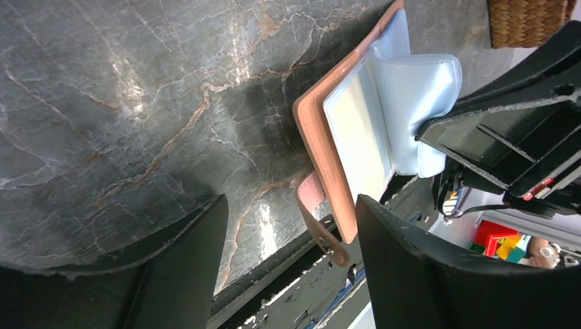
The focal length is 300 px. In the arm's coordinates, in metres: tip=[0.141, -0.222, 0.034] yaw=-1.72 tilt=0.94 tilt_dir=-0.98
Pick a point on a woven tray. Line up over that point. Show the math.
Woven tray: at (527, 20)
Where the gripper would land: (256, 188)
Gap right in the image ≈ 0.408 m
Gap up in the image ≈ 0.127 m
Image right, in the arm's axes = (cos(yaw), sin(yaw)) = (cos(-1.72), sin(-1.72)) = (-0.149, -0.989)
Image up, in the arm's axes = (-sin(yaw), cos(yaw)) = (0.989, -0.149)
Move = gap right · image right + gap up · image up = 0.408 · (-0.149, -0.989) + 0.127 · (0.989, -0.149) = (0.065, -0.422) m
Target = tip + move = (0.141, -0.222) + (0.065, -0.422) = (0.206, -0.644) m
Length of the move = √(0.065² + (-0.422)²) = 0.427 m
Already lined up (within 0.02 m)? 0.427 ≥ 0.02, so no
